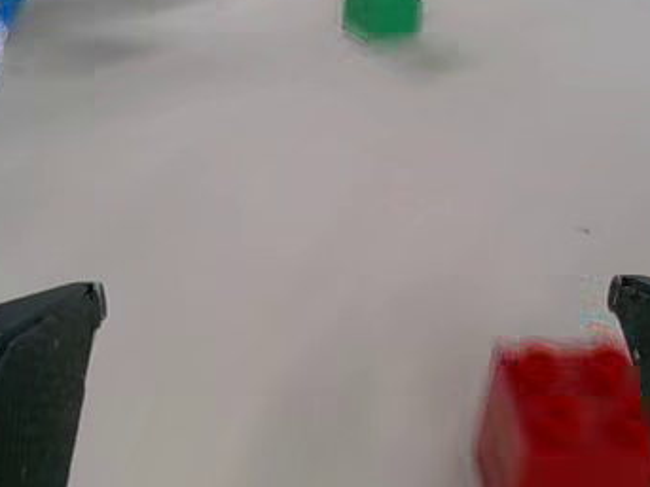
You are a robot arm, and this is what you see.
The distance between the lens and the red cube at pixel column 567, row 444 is 149mm.
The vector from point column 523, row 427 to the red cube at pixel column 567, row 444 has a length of 9mm.
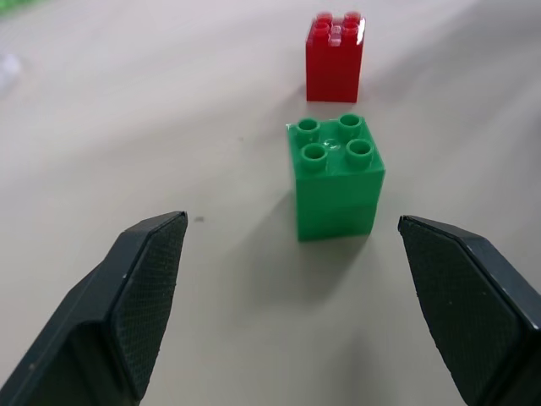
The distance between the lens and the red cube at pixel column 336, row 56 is 185mm.
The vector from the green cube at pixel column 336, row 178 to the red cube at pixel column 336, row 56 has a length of 100mm.
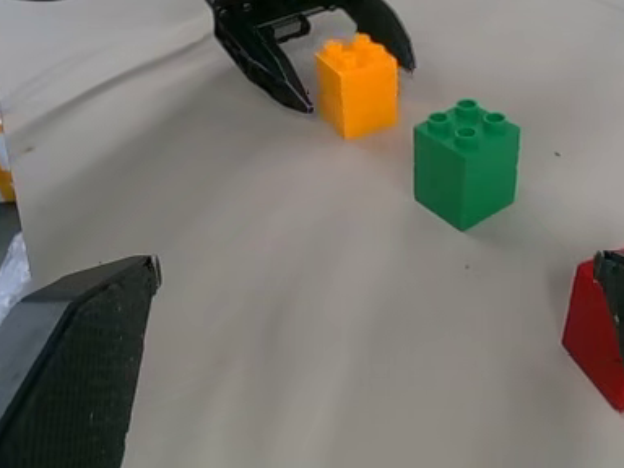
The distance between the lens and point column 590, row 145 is 299mm.
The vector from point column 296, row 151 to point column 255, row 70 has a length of 67mm.
